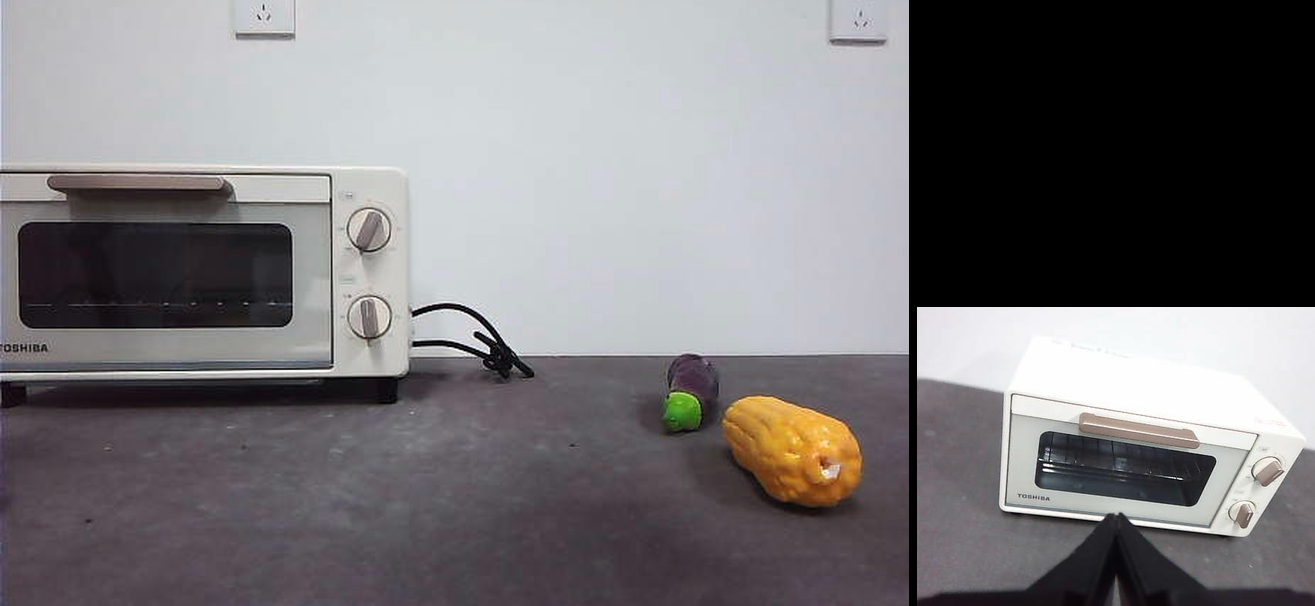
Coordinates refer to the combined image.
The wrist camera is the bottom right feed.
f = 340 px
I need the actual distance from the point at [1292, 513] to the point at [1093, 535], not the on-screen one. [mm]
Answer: 627 millimetres
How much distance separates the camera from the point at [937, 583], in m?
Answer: 0.376 metres
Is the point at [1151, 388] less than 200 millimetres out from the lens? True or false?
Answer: false
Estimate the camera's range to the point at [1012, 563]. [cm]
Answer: 41.8 centimetres
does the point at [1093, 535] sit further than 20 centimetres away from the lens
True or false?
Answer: false
